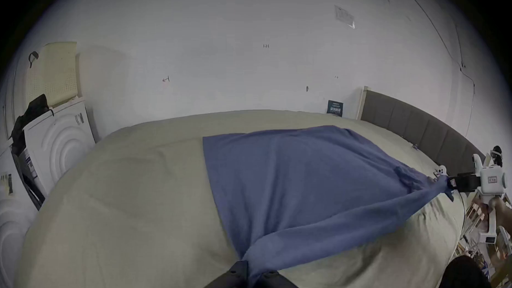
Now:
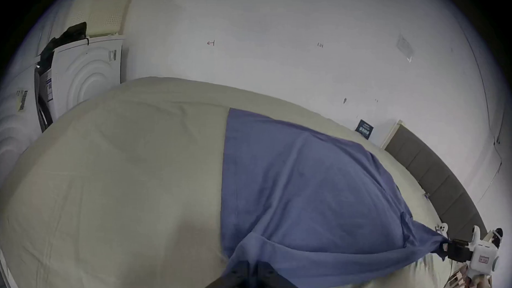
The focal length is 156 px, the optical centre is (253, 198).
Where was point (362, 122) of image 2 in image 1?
[330, 102]
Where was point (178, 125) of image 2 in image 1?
[161, 170]
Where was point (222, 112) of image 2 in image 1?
[196, 144]
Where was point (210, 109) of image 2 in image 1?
[185, 144]
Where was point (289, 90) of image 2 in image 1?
[252, 99]
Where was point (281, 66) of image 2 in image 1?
[237, 79]
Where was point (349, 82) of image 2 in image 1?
[304, 70]
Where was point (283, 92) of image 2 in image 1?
[247, 102]
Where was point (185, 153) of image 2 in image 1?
[175, 193]
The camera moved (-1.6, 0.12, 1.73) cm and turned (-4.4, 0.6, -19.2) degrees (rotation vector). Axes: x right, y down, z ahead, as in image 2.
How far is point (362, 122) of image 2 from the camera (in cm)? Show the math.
Match in image 1: (330, 102)
Lens distortion: too large to triangulate
Depth by eye: about 96.0 cm
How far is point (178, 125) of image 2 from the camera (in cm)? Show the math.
Match in image 1: (161, 170)
Lens distortion: too large to triangulate
Depth by eye: about 27.7 cm
